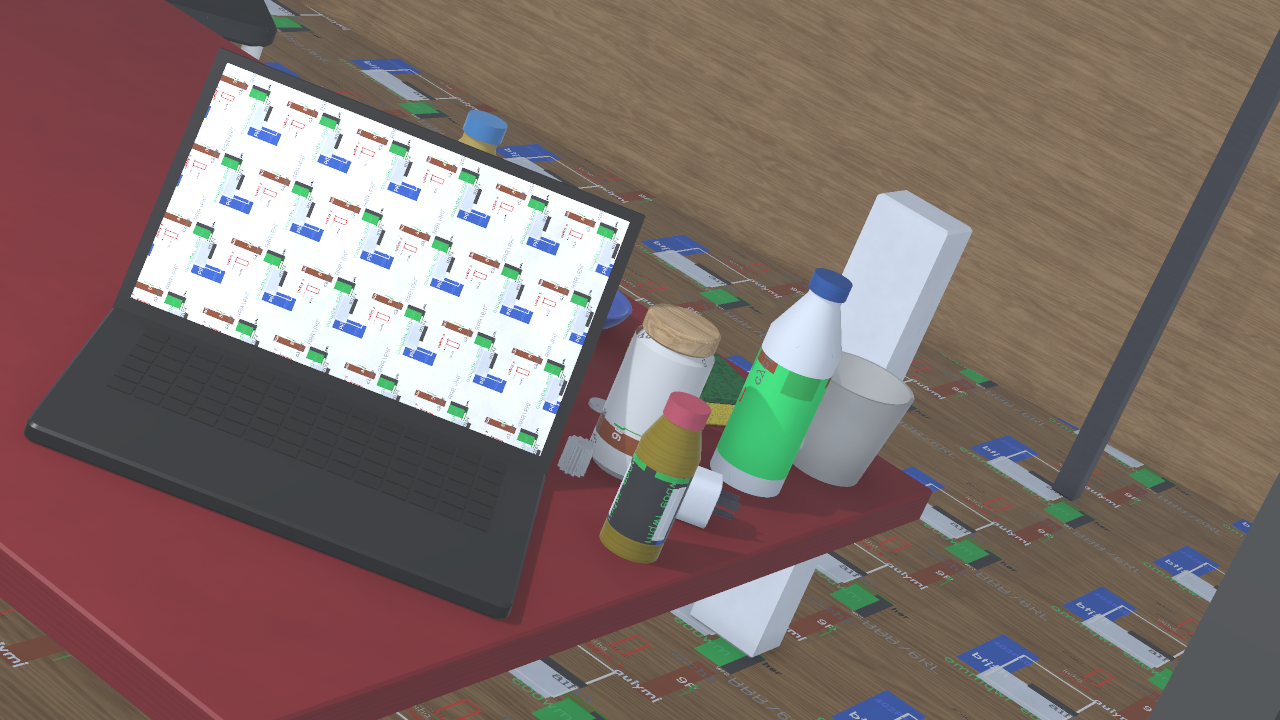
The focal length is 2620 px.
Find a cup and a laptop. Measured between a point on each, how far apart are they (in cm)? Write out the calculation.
Cup: pixel (852, 421), depth ≈ 201.0 cm
Laptop: pixel (348, 335), depth ≈ 182.4 cm
Offset across the image ≈ 37.1 cm
Depth offset = 201.0 − 182.4 = 18.6 cm
Straight-line distance = √(offset across the image² + depth offset²) = √(37.1² + 18.6²) = 41.5 cm
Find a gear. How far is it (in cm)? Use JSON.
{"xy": [576, 456], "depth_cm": 186.9}
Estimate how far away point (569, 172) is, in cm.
500.0
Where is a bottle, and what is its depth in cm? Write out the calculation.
Position in the image: (784, 389)
Edges: (739, 489), (836, 272)
Size in the image = √((836 − 739)² + (489 − 272)²) = 238 px
Actual size ≈ 17.9 cm
Depth = focal length × actual size ÷ size in the image = 2620 × 17.9 ÷ 238 = 197.1 cm
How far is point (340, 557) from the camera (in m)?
1.627
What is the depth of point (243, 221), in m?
1.824
